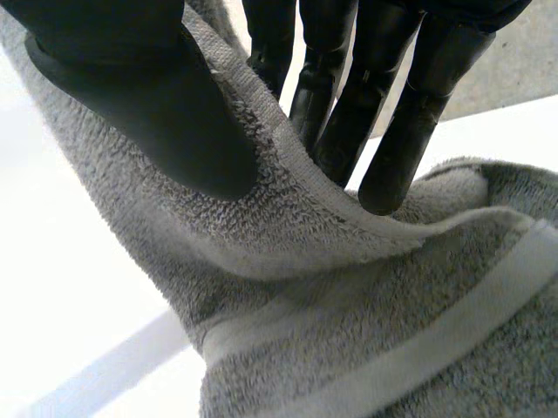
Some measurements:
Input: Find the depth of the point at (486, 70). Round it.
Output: 0.59 m
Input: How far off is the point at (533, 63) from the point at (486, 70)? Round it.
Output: 0.07 m
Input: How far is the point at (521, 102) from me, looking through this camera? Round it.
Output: 0.57 m
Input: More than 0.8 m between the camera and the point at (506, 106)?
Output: nope
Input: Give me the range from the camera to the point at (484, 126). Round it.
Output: 0.55 m
